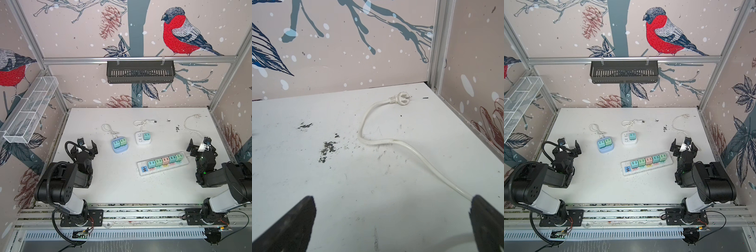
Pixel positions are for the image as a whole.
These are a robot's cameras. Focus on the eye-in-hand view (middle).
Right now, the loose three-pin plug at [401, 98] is 12.1 inches from the gripper tips.
